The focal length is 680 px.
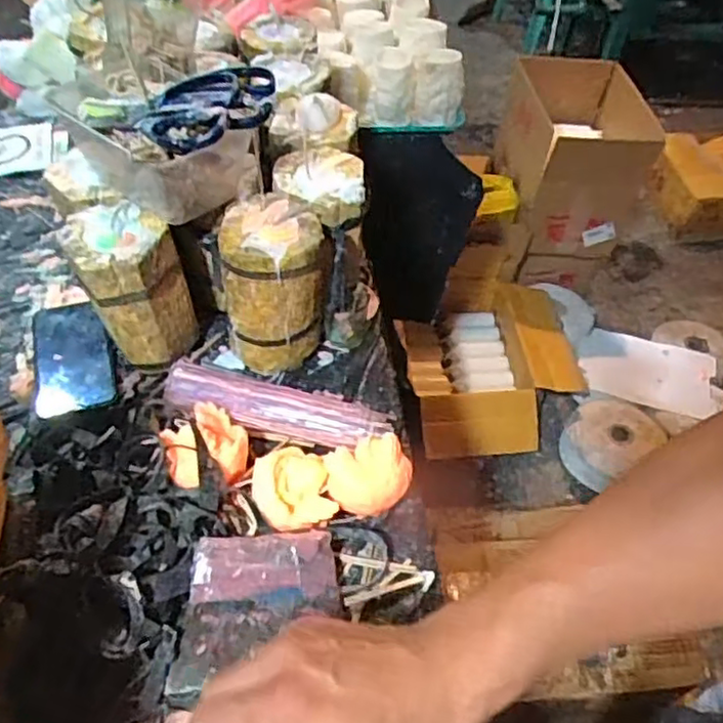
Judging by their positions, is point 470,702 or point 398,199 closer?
point 470,702

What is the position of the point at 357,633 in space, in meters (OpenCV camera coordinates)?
(-0.002, 0.138, 0.348)

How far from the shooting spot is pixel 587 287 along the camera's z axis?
1.770 meters

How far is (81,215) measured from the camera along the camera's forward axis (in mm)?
599

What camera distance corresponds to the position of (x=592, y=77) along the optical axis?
1.651 m

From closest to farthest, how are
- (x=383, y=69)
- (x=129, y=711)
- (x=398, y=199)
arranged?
(x=129, y=711) → (x=383, y=69) → (x=398, y=199)

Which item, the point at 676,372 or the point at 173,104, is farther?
the point at 676,372

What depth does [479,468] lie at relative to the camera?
142.5cm

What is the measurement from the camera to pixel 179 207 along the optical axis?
591 mm

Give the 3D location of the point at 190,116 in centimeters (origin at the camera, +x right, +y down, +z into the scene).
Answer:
(-13.7, -19.8, 55.2)

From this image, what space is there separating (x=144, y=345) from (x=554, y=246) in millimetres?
1221

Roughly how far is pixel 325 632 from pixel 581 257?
1.505 meters

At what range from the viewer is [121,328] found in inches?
24.70

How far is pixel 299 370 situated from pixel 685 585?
43.8cm

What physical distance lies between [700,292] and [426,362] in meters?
0.877

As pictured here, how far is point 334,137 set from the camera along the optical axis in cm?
69.5

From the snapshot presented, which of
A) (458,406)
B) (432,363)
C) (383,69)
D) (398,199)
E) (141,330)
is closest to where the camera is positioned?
(141,330)

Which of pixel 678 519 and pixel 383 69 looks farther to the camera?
pixel 383 69

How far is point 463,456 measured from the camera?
138.1 cm

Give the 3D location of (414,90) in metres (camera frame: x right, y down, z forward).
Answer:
(0.076, -0.391, 0.989)

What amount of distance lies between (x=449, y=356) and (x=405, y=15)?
741 millimetres

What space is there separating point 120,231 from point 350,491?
0.979 ft

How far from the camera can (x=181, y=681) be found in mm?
474
